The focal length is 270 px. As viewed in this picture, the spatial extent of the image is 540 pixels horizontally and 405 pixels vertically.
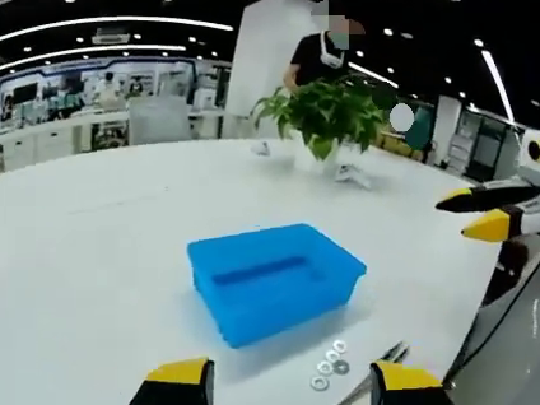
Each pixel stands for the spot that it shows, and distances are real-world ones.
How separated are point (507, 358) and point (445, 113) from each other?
609.8cm

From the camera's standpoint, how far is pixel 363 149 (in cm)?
75.7

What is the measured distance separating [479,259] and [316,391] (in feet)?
1.535

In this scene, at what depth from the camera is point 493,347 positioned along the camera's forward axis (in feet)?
0.648

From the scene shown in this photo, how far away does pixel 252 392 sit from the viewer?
6.93 inches

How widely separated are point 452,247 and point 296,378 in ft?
1.481

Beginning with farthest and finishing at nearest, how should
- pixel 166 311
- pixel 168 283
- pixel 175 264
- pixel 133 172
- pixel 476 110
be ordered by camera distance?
pixel 476 110 > pixel 133 172 > pixel 175 264 > pixel 168 283 > pixel 166 311

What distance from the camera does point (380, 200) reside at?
0.665 meters

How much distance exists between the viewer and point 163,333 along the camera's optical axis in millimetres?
222

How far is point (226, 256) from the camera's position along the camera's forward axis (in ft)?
0.991

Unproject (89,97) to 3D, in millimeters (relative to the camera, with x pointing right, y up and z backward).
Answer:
(-3244, 1960, -3764)

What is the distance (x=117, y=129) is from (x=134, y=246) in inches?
167.01

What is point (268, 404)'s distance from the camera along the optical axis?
0.167m

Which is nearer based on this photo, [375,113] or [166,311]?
[166,311]

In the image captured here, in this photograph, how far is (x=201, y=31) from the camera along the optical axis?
4.176 m

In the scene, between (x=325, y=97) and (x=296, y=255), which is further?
(x=325, y=97)

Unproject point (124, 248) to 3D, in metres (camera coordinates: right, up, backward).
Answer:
(-0.211, -0.061, -0.342)

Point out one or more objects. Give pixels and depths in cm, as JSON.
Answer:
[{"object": "potted plant", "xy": [317, 116], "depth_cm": 69.1}, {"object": "person", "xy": [321, 49], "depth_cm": 147.5}, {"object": "blue plastic container", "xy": [274, 277], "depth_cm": 32.2}]
